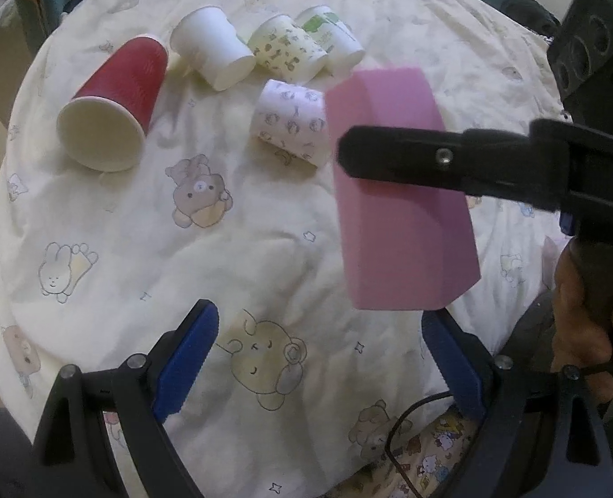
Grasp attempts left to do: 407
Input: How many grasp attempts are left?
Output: 407 grasp attempts
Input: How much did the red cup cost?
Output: I can't tell the red cup's price from a photo.
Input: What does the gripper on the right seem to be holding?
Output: It seems to be holding a pink block-like object.
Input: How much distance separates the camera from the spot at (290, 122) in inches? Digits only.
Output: 7.8
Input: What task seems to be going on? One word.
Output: Grasping
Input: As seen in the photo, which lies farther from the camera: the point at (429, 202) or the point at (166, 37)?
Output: point at (166, 37)
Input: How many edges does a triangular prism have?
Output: Nine edges
